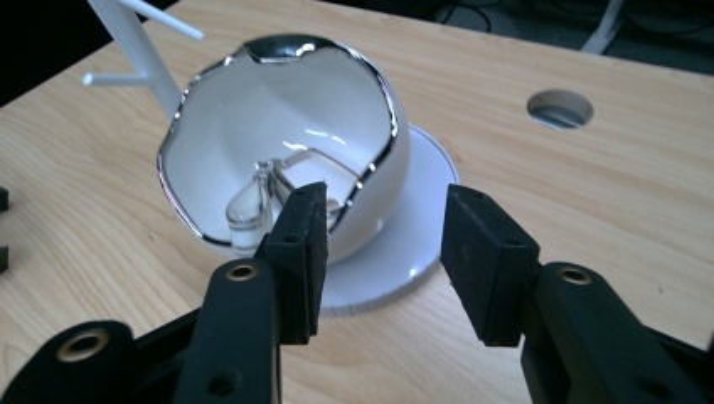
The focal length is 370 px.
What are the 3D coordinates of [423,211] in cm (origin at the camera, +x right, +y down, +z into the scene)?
(4.4, 0.6, 24.0)

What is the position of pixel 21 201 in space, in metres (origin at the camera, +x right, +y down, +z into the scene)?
(-0.304, 0.000, 0.329)

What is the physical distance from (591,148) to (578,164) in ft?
0.064

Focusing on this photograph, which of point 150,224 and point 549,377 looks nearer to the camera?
point 549,377

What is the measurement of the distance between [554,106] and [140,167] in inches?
14.80

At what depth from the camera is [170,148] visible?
0.203 metres

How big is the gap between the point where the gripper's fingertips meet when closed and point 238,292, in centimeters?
5.6

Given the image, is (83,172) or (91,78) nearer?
(91,78)

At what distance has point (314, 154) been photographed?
25.5 cm

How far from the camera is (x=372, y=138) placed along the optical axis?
0.223m

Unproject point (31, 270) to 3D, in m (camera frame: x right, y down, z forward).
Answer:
(-0.250, 0.053, 0.279)

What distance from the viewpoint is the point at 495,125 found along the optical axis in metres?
0.297

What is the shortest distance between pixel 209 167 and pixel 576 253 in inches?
9.21

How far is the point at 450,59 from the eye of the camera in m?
0.361

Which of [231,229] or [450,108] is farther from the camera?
[450,108]

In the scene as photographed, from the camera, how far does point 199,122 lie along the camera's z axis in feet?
0.734

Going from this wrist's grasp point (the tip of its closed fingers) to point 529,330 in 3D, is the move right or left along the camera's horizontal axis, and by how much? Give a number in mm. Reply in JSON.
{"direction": "right", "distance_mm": 27}

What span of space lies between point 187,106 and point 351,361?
0.568 feet

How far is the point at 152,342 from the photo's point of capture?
65 millimetres

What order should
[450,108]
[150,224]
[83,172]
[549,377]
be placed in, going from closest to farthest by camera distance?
[549,377], [150,224], [450,108], [83,172]

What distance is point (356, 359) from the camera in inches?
8.01

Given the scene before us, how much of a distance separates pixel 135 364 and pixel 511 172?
0.258 m

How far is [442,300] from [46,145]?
42.1 cm

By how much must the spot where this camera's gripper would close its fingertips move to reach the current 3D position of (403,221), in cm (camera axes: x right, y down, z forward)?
(2.2, 0.6, 12.5)

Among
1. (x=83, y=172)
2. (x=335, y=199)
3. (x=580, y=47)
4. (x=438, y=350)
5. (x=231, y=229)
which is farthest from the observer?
(x=580, y=47)

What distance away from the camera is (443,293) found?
218mm

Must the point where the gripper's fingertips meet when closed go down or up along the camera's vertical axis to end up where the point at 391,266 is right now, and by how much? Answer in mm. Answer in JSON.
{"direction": "down", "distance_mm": 32}
